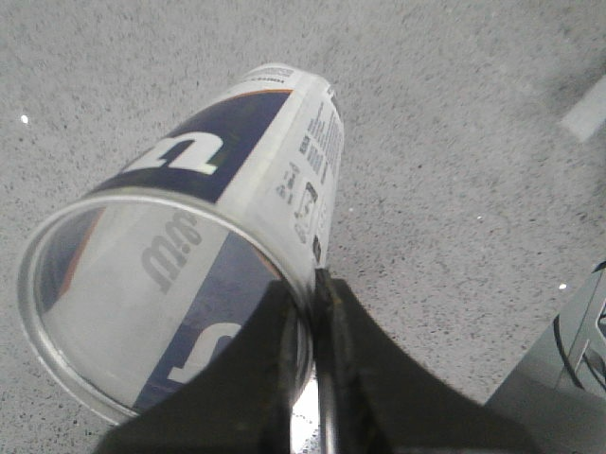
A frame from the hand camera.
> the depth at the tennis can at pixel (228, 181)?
4.7 inches, roughly.
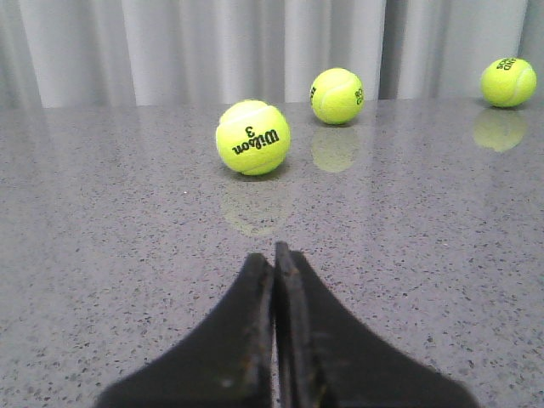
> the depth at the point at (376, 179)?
14.9 inches, roughly.
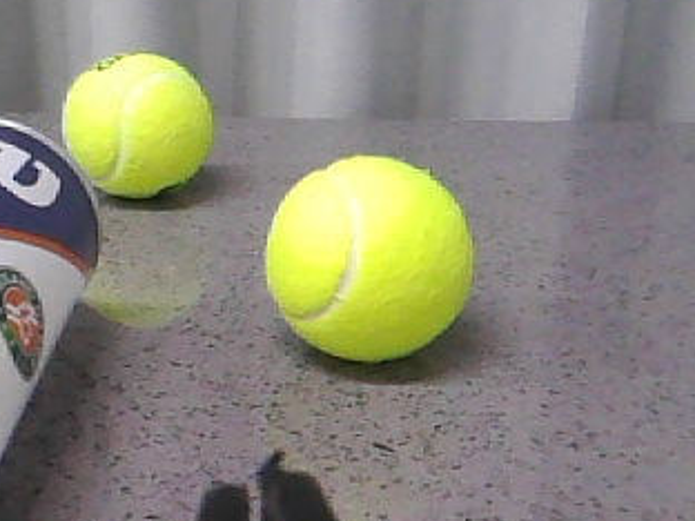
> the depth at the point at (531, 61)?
26.1 inches, roughly.
